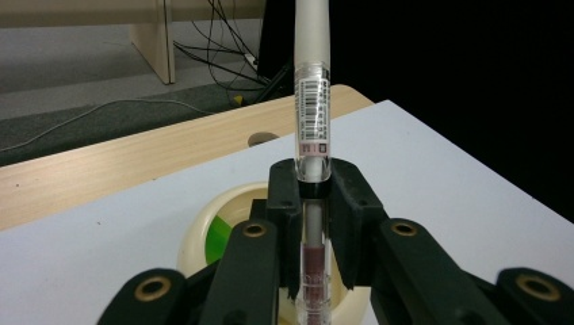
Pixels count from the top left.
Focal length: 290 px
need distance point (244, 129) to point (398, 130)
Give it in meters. Estimated: 0.233 meters.
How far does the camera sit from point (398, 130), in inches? 17.6 inches from the camera.
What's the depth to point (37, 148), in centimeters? It's about 115.7 centimeters away.
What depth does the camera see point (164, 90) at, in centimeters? 159.8 centimeters from the camera.
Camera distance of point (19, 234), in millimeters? It's about 226 millimeters away.
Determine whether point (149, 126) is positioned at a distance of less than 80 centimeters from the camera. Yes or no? No.
